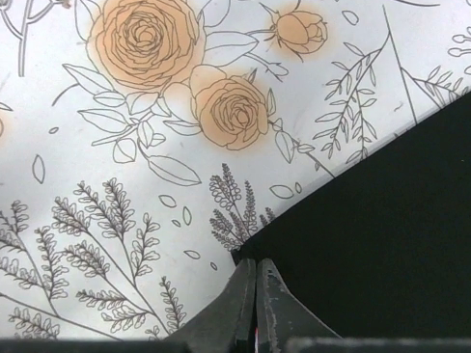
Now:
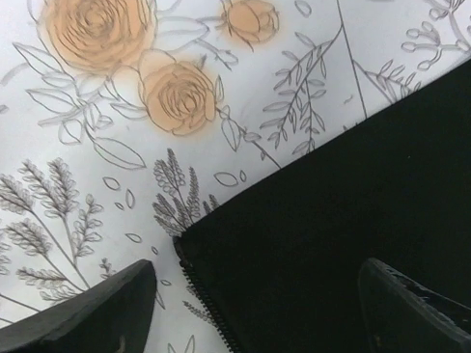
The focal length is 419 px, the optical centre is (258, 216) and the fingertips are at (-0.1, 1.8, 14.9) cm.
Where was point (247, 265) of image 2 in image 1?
[307, 276]
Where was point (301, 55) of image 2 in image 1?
[350, 65]
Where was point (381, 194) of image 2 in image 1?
[435, 199]
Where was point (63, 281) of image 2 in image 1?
[123, 301]
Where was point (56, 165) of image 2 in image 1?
[111, 185]
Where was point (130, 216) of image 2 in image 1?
[188, 233]
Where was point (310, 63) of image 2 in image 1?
[359, 72]
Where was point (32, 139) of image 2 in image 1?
[86, 160]
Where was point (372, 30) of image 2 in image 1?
[418, 37]
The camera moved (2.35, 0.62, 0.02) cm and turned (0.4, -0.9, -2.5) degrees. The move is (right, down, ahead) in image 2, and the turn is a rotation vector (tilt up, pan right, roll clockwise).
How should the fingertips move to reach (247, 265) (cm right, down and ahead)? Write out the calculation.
In image 1: (307, 276)
Lens distortion: small
With the camera's turn undone = (307, 276) rotated by (-0.4, 0.9, 2.5) degrees = (311, 281)
Disparity in x = 311 - 247 = 64 px
Pixels from centre = 311 - 258 = 53 px
Depth = (focal length * move right - pixels from centre * move ahead) / disparity = (419 * 2.35 - 53 * 0.02) / 64 = (984.65 - 1.06) / 64 = 983.59 / 64 = 15.4 cm
Right of the camera = (x - centre x) * depth / focal length = (247 - 258) * 15.4 / 419 = -0.4 cm
Down from the camera = (y - centre y) * depth / focal length = (265 - 216) * 15.4 / 419 = 1.8 cm
From the fingertips = (right, down, depth) - fingertips = (-0.4, 1.8, 15.4) - (-0.1, 1.8, 14.9) = (-0.3, 0.0, 0.5) cm
Between the fingers? yes
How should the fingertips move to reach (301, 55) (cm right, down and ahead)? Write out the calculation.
In image 1: (350, 65)
Lens distortion: small
With the camera's turn undone = (350, 65) rotated by (-0.4, 0.9, 2.5) degrees = (363, 72)
Disparity in x = 363 - 301 = 62 px
Pixels from centre = 363 - 258 = 105 px
Depth = (focal length * move right - pixels from centre * move ahead) / disparity = (419 * 2.35 - 105 * 0.02) / 62 = (984.65 - 2.1) / 62 = 982.55 / 62 = 15.8 cm
Right of the camera = (x - centre x) * depth / focal length = (301 - 258) * 15.8 / 419 = 1.6 cm
Down from the camera = (y - centre y) * depth / focal length = (55 - 216) * 15.8 / 419 = -6.1 cm
From the fingertips = (right, down, depth) - fingertips = (1.6, -6.1, 15.8) - (-0.1, 1.8, 14.9) = (1.7, -7.9, 0.9) cm
Between the fingers? no
